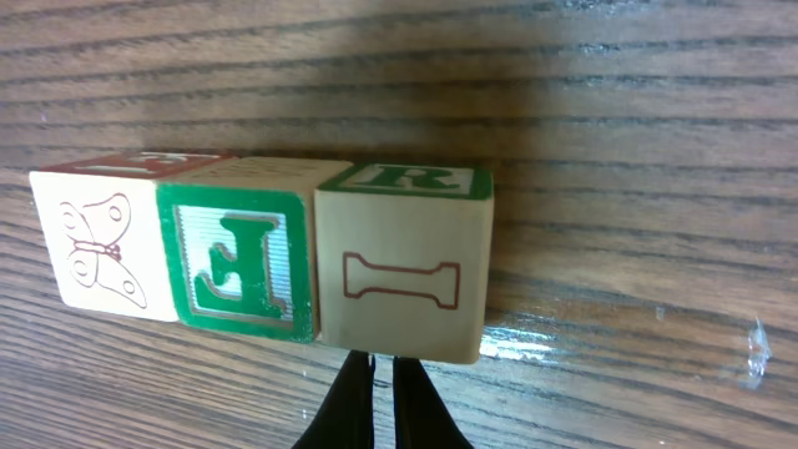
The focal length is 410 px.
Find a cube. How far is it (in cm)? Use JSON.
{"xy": [403, 213], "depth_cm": 6.7}
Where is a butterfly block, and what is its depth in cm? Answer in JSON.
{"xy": [95, 192], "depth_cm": 7.7}
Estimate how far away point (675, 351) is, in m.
0.09
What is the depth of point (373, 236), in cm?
6.9
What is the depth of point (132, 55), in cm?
9.9
